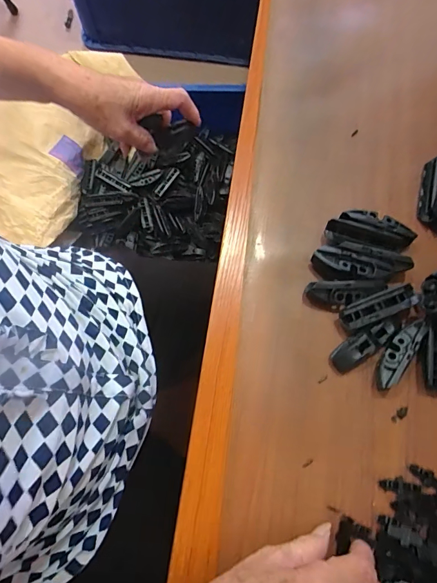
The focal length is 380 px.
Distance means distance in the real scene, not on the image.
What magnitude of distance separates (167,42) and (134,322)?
999mm

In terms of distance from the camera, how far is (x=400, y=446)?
1.070 ft

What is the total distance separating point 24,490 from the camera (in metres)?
0.257

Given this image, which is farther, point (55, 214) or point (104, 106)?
point (55, 214)

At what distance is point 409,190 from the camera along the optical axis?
42.9 centimetres

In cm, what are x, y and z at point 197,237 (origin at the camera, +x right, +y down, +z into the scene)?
(-4.1, -10.6, 74.9)

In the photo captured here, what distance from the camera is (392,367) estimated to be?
32.6 centimetres

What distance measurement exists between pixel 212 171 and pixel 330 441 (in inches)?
24.07

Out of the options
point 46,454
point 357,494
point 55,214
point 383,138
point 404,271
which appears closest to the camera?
point 46,454

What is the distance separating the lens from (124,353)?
1.331 ft

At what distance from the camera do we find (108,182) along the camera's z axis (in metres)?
0.733

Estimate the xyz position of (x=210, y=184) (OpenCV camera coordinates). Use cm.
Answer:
(-1.6, -21.6, 77.1)

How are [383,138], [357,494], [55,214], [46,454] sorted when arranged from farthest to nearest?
[55,214]
[383,138]
[357,494]
[46,454]

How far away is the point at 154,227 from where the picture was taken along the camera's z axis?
746 mm

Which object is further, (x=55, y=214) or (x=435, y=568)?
(x=55, y=214)

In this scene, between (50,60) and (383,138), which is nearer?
(50,60)

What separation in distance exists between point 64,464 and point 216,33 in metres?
1.139

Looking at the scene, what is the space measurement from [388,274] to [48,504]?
334 mm

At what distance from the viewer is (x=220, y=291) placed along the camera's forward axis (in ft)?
1.166

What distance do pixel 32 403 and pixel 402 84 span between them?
50.9cm

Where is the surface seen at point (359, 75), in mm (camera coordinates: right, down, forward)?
(159, -244, 430)

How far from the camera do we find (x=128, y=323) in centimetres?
42.1

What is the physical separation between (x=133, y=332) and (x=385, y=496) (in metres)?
0.283
